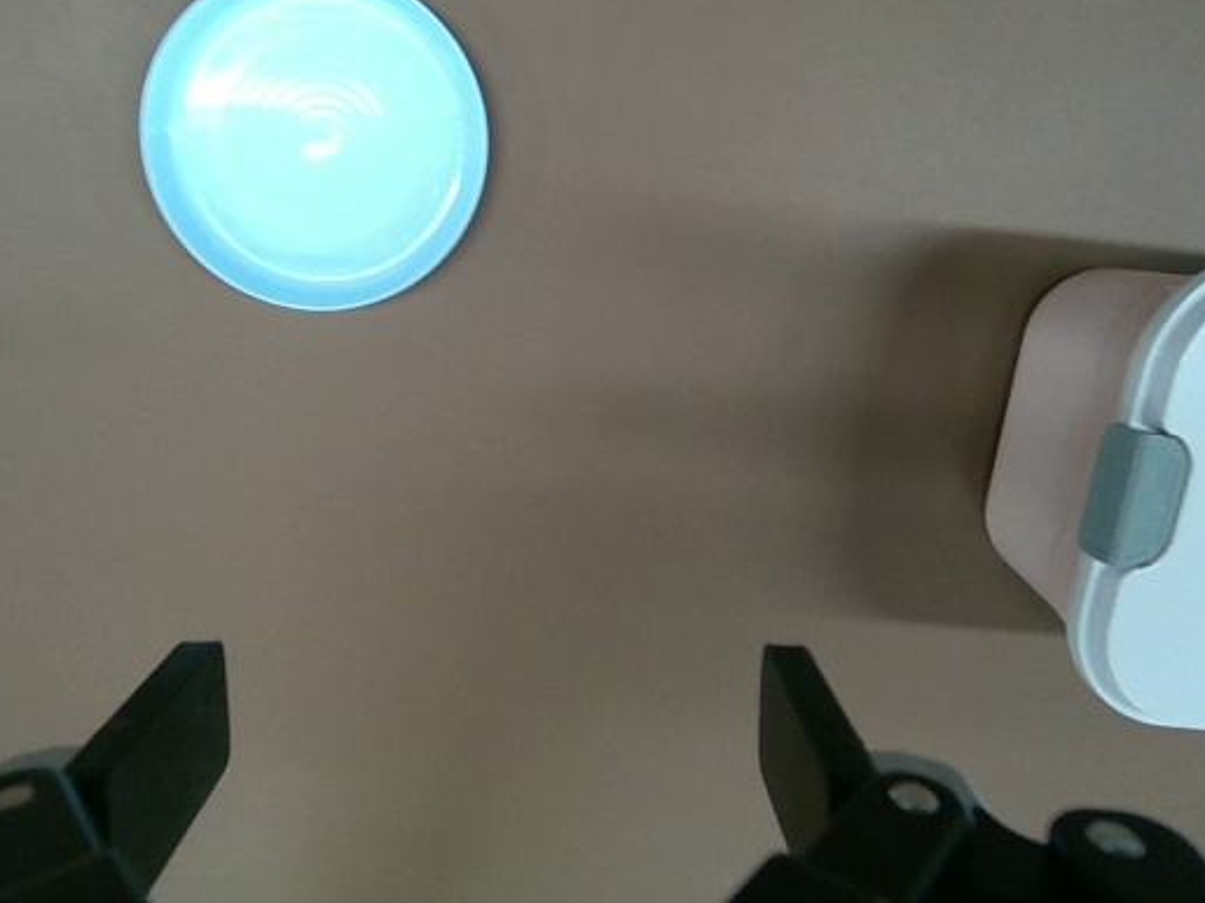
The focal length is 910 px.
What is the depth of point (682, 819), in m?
0.614
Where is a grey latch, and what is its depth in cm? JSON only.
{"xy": [1140, 497], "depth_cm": 41.0}
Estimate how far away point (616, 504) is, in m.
0.564
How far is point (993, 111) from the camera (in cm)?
52.7
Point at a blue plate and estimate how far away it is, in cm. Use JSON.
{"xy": [314, 136], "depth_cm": 50.3}
